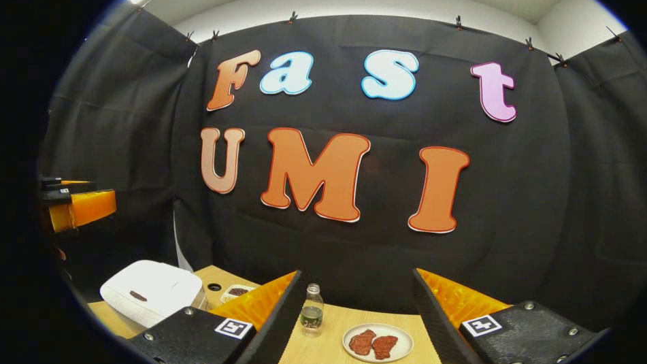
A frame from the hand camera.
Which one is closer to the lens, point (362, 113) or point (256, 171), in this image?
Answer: It looks like point (362, 113) is nearer.
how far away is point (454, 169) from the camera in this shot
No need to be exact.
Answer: Its depth is about 59 cm.
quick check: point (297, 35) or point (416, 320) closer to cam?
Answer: It looks like point (416, 320) is nearer.
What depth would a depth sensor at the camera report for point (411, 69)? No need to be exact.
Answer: It's about 61 cm away.
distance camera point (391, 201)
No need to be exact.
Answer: The camera is 65 cm from point (391, 201).
